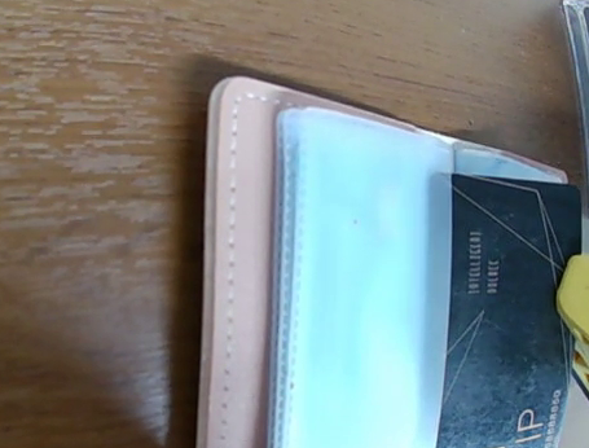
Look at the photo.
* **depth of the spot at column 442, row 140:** 0.118 meters
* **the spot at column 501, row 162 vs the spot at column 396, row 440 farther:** the spot at column 501, row 162
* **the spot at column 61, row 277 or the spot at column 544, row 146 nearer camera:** the spot at column 61, row 277
